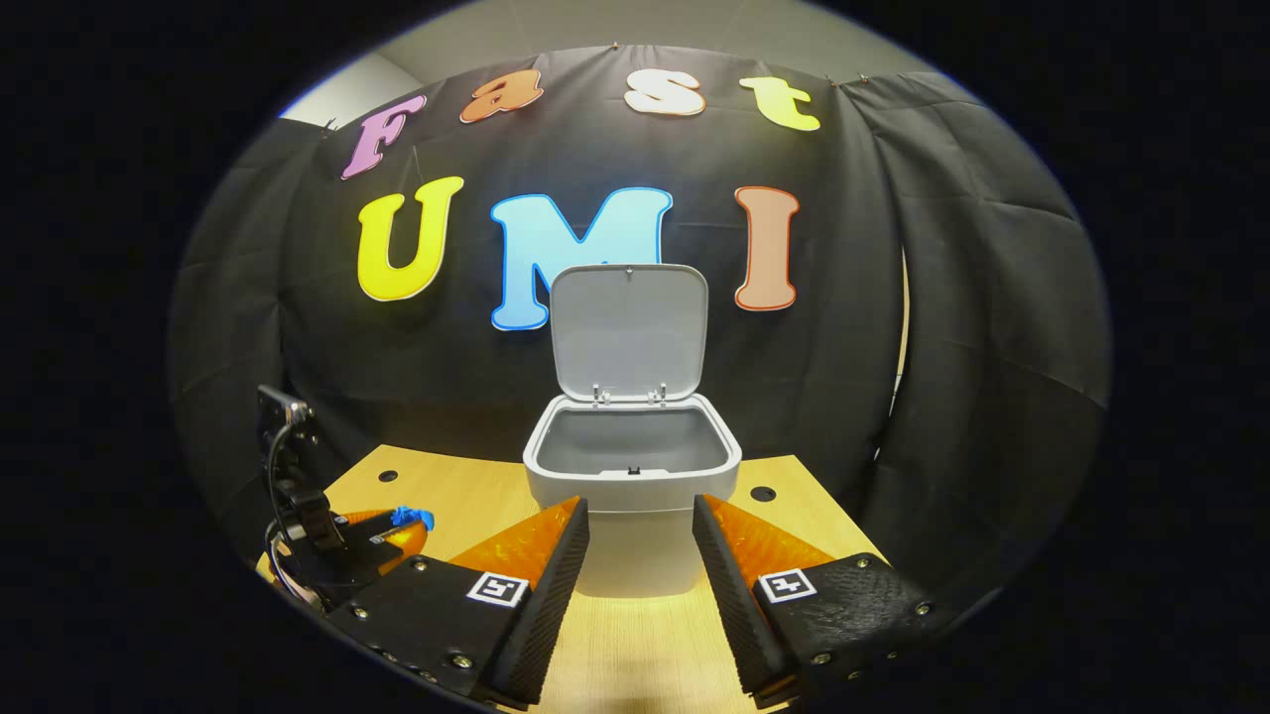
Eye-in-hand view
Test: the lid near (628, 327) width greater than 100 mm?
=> Yep.
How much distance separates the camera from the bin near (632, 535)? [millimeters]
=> 255 mm.
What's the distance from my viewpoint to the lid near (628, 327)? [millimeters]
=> 374 mm.
